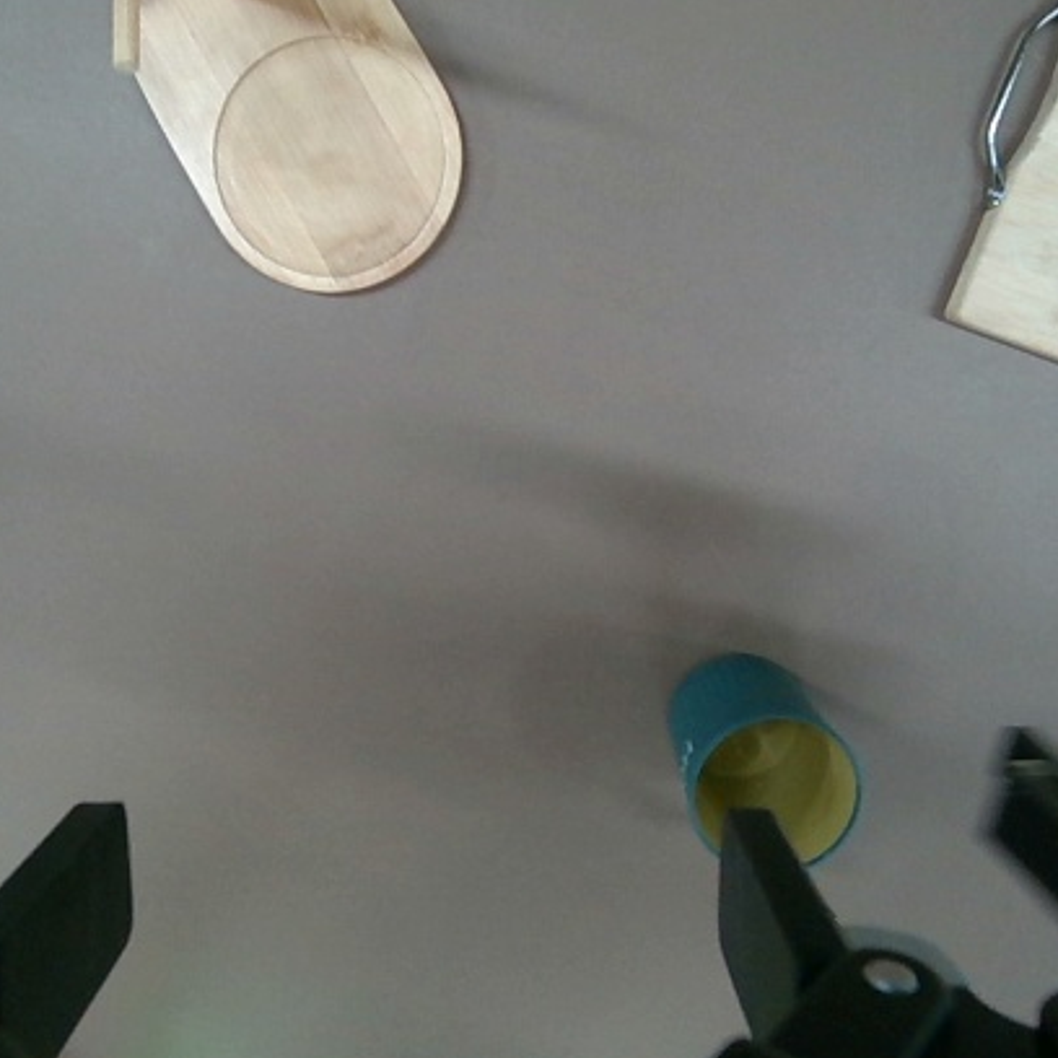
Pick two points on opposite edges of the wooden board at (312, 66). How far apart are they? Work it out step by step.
Physical span ≈ 13.5 cm
Endpoints: (175, 148), (400, 15)
Span in pixels = √((400 − 175)² + (148 − 15)²) = 261 px
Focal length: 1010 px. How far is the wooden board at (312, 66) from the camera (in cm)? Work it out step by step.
Distance = focal length × physical span / span in pixels = 1010 × 13.5 / 261 = 52.2 cm
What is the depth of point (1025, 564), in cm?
54.7
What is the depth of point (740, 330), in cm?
53.3
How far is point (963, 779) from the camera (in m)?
0.569
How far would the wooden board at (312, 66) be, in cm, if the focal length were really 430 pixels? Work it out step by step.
Distance = focal length × physical span / span in pixels = 430 × 13.5 / 261 = 22.2 cm
